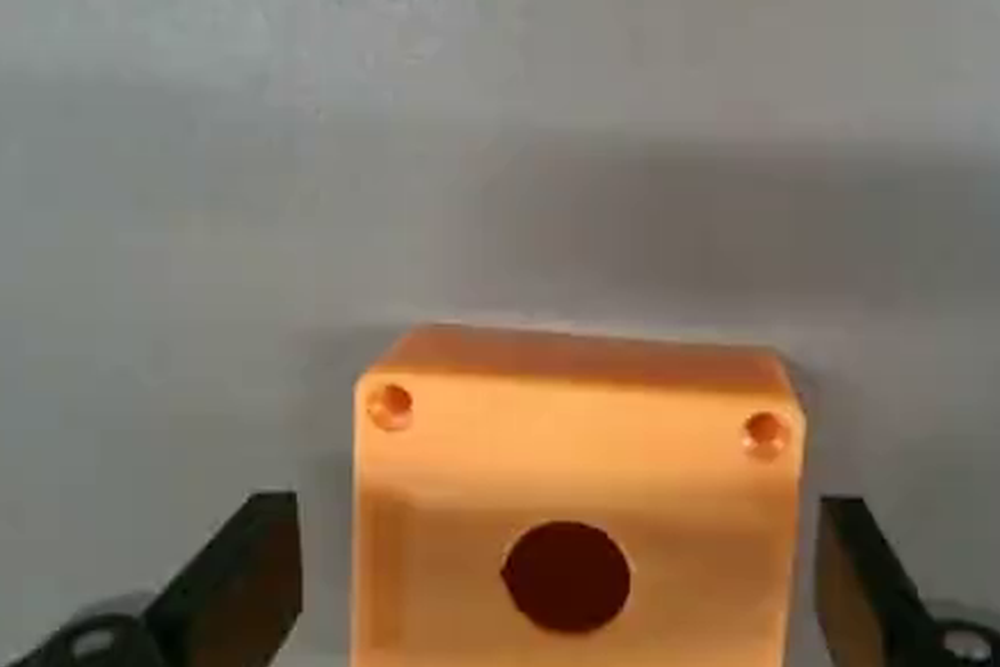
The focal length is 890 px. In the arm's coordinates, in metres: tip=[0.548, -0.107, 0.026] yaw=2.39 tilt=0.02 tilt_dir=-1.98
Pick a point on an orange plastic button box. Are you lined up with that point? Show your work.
Orange plastic button box: at (574, 531)
Where the gripper would land: (564, 510)
Offset right in the image ≈ 0.002 m
Offset up in the image ≈ -0.004 m
Image right, in the arm's axes = (cos(yaw), sin(yaw)) = (cos(2.39), sin(2.39)) = (-0.731, 0.683)
Image up, in the arm's axes = (-sin(yaw), cos(yaw)) = (-0.683, -0.731)
Move = offset right × image right + offset up × image up = 0.002 × (-0.731, 0.683) + (-0.004) × (-0.683, -0.731) = (0.001, 0.004) m
Goal = tip + move = (0.548, -0.107) + (0.001, 0.004) = (0.549, -0.103) m
Distance to move = √(0.001² + 0.004²) = 0.004 m
Lined up (within 0.02 m)? 0.004 < 0.02, so yes
